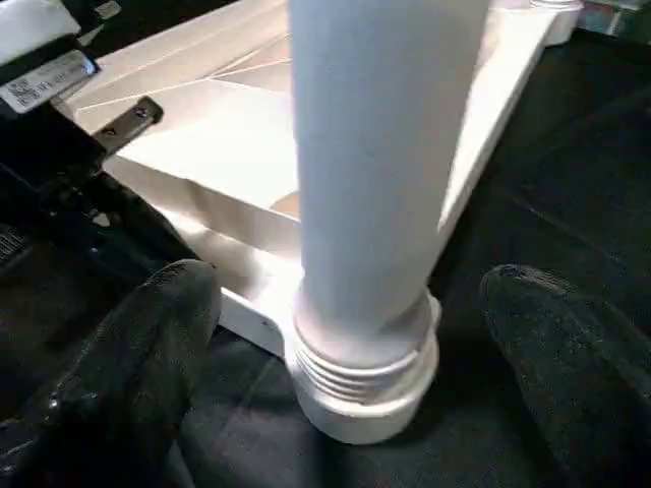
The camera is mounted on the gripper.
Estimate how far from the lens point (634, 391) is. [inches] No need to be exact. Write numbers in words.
two inches

